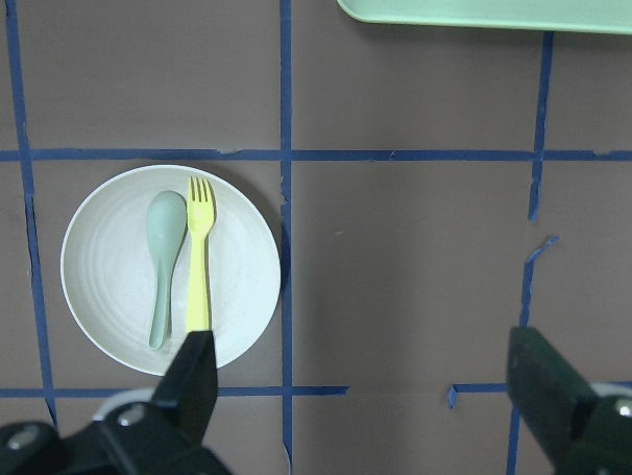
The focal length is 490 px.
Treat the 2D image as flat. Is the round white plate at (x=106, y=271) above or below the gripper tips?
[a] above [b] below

a

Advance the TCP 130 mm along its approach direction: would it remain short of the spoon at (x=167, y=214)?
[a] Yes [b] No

a

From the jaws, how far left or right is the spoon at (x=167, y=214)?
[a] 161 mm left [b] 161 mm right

a

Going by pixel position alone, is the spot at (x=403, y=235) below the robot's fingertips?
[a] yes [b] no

b

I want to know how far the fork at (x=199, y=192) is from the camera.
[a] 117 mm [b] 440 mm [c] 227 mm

b

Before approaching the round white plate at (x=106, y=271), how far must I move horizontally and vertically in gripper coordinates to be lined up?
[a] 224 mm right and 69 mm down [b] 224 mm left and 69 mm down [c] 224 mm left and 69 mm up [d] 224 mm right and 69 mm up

b

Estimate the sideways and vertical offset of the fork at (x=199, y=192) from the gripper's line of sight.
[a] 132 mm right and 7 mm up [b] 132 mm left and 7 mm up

b

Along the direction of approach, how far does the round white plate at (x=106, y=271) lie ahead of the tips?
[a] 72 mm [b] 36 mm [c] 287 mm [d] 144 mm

c

